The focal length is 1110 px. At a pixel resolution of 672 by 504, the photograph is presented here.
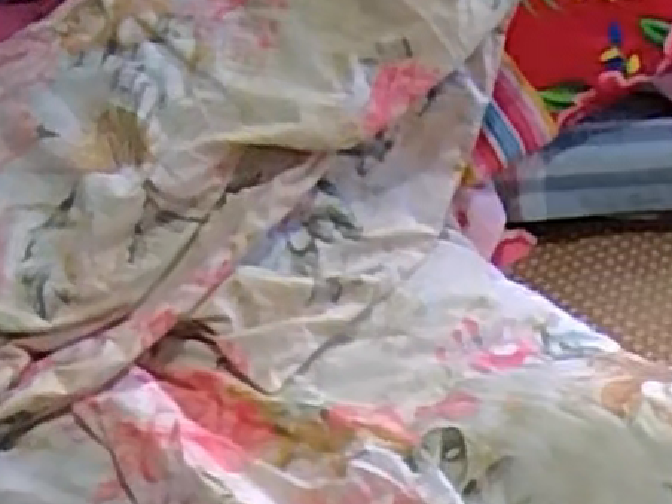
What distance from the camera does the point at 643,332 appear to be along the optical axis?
990mm

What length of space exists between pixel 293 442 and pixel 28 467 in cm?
17.9

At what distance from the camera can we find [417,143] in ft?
2.973

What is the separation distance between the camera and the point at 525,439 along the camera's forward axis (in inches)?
27.65

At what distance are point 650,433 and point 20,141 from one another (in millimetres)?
501

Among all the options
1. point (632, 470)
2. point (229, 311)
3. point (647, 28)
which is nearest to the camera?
point (632, 470)

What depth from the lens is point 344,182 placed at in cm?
87.5

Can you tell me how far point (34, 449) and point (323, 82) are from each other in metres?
0.337

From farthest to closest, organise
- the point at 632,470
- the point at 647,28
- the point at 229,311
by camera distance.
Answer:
the point at 647,28 > the point at 229,311 > the point at 632,470

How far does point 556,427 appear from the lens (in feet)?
2.315

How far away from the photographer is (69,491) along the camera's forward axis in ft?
2.382

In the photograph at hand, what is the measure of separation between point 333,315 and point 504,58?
28.7 centimetres

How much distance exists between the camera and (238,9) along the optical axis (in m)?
0.875

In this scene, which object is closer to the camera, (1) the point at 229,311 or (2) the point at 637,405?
(2) the point at 637,405

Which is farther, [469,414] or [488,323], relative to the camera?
[488,323]

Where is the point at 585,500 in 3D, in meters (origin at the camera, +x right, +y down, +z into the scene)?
(0.145, 0.145, 0.683)

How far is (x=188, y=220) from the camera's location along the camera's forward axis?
2.664ft

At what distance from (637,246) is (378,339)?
330 mm

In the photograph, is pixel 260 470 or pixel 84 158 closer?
pixel 260 470

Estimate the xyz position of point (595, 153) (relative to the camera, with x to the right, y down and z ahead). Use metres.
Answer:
(0.234, -0.090, 1.024)

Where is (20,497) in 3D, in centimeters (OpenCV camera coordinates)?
(-20.6, 16.0, 72.5)

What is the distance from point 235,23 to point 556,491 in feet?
1.394

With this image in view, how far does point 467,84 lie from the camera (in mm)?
913
